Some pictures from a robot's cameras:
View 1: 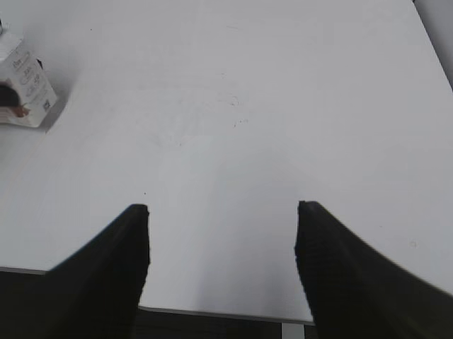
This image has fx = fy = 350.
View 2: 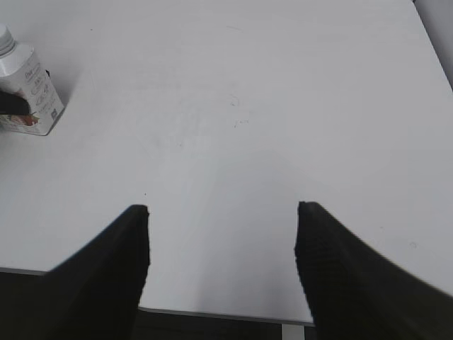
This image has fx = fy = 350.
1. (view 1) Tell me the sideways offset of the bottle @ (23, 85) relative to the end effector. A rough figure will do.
left: 8 inches
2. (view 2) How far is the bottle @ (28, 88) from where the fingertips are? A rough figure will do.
14 inches
